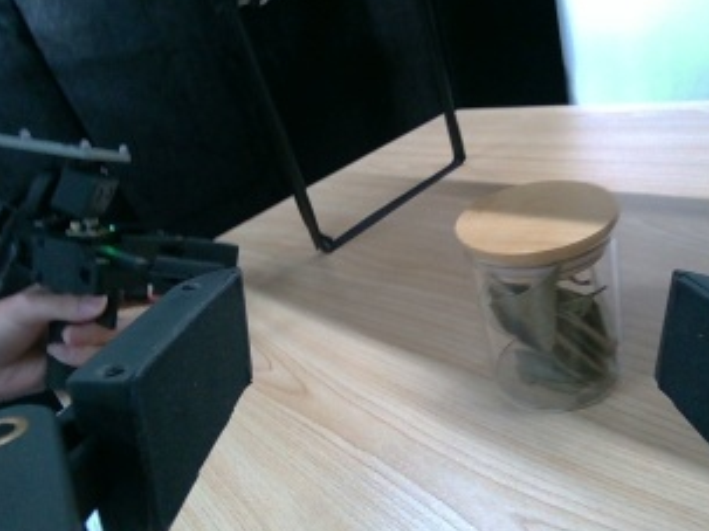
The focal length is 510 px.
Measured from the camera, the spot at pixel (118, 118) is 1166 mm away.
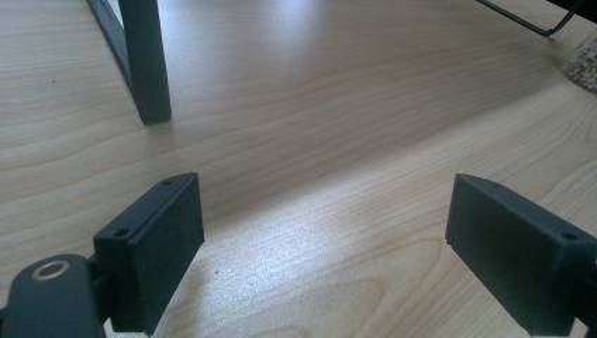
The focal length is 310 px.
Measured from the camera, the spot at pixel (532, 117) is 234 mm away.
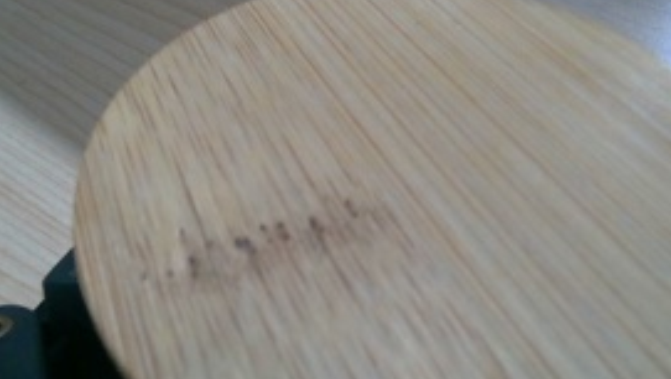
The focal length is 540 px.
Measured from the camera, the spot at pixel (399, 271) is 54 mm away.
